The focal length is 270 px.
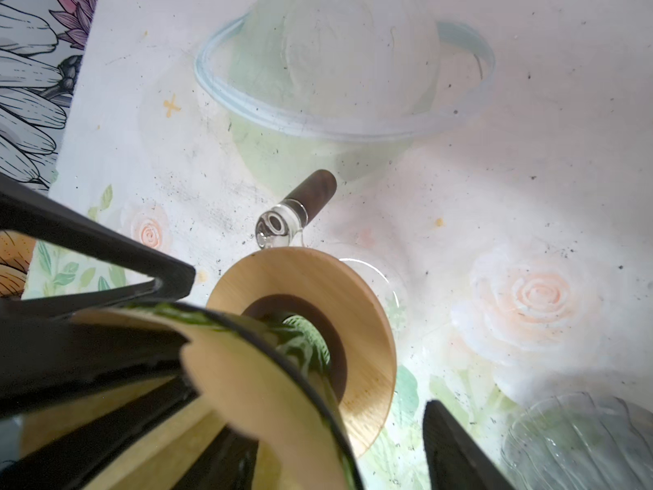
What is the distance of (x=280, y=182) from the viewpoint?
265 mm

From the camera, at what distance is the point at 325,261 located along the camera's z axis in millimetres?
119

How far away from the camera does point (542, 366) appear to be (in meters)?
0.19

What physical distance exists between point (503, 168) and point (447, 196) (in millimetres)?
43

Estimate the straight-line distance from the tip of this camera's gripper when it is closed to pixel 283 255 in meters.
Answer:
0.07

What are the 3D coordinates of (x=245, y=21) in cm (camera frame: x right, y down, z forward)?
(-7.5, -19.8, 27.6)

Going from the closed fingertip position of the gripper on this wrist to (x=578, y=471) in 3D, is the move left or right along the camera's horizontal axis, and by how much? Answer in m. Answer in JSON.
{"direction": "right", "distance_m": 0.137}

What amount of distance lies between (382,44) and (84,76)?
0.36 metres

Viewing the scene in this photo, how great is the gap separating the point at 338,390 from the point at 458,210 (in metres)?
0.16

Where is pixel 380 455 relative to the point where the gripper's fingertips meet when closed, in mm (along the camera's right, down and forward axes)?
(44, 120, 142)

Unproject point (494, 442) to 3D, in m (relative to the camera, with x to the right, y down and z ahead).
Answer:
(0.132, 0.146, 0.201)

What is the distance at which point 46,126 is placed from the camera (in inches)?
16.14

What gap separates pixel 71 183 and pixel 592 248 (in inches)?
21.45

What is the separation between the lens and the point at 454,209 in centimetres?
21.1

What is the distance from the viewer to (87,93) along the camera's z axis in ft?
1.17

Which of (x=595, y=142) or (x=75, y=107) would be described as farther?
(x=75, y=107)

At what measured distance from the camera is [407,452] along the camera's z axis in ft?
0.74

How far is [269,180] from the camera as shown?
26.9 centimetres

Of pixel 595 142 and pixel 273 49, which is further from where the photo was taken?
pixel 273 49

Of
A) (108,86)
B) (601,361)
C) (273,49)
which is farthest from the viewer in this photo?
(108,86)

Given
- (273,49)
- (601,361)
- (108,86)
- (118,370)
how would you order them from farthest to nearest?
(108,86), (273,49), (601,361), (118,370)

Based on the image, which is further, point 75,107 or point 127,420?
point 75,107

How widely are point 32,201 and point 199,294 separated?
0.23m

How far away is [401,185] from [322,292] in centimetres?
13.9

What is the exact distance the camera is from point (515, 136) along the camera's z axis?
0.644ft

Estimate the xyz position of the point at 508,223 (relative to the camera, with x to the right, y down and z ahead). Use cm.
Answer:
(13.6, -1.4, 19.8)

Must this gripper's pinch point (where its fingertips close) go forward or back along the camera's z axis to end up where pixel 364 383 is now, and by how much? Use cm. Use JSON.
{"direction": "forward", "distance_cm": 2.2}
